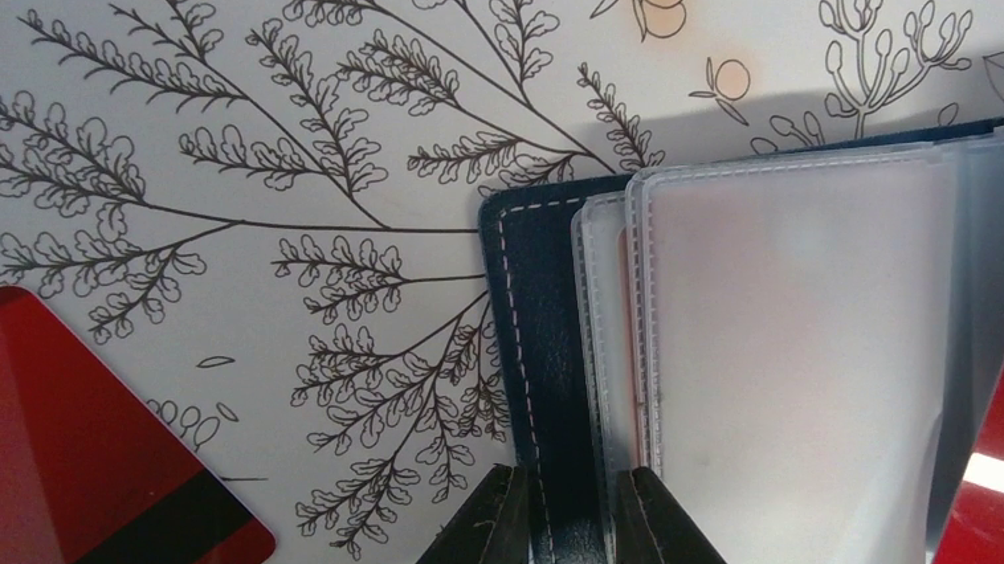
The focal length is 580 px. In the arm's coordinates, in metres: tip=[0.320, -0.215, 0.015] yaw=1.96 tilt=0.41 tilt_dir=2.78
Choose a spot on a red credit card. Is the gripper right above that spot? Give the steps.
Red credit card: pixel (130, 534)
Where the gripper would land: (569, 489)
Error right in the picture ≈ -0.067 m
Error up in the picture ≈ 0.000 m
Picture right, in the arm's axes = (cos(yaw), sin(yaw)) = (cos(1.96), sin(1.96)) = (-0.379, 0.925)
Picture up, in the arm's axes = (-sin(yaw), cos(yaw)) = (-0.925, -0.379)
Move = error right × picture right + error up × picture up = -0.067 × (-0.379, 0.925) + 0.000 × (-0.925, -0.379) = (0.025, -0.062) m
Goal = tip + move = (0.320, -0.215) + (0.025, -0.062) = (0.345, -0.277) m
Distance to move = √(0.025² + (-0.062)²) = 0.067 m
Lined up (within 0.02 m)? 0.067 ≥ 0.02, so no
